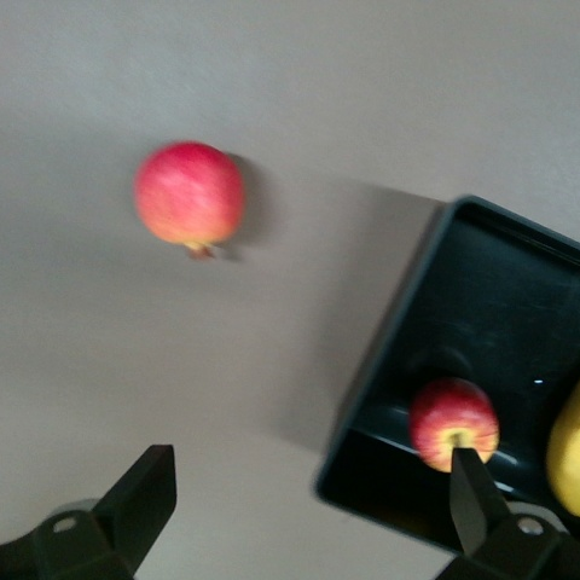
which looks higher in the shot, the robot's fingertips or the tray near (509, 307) The tray near (509, 307)
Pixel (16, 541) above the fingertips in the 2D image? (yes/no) No
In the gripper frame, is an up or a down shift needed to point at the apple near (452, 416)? Down
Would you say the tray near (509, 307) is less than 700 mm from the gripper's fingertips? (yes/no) Yes
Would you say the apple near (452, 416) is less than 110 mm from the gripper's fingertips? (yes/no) No
